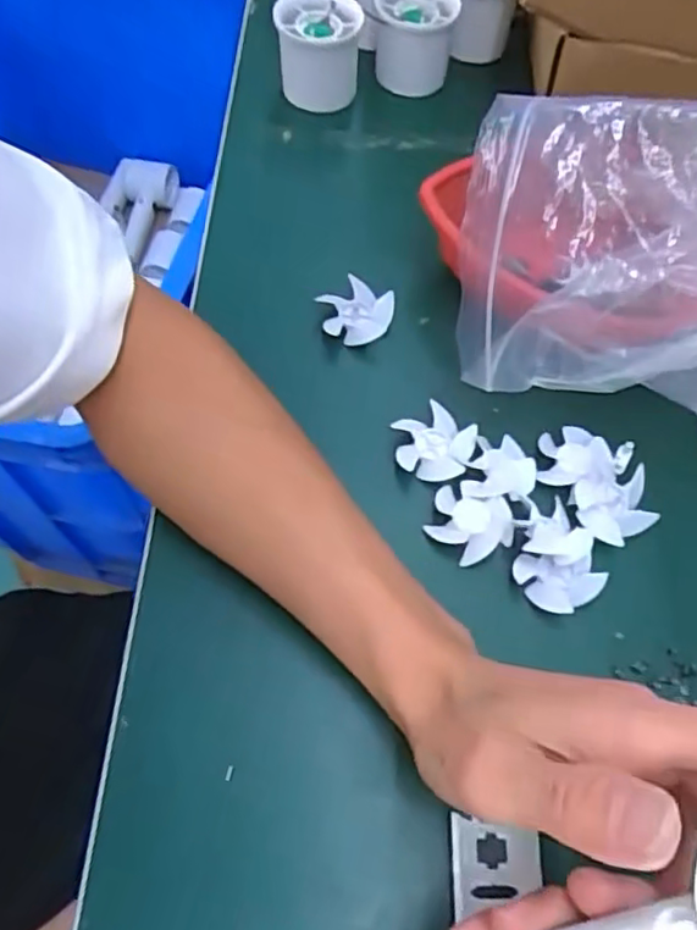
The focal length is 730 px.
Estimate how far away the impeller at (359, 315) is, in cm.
41.6
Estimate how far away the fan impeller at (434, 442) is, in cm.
37.7
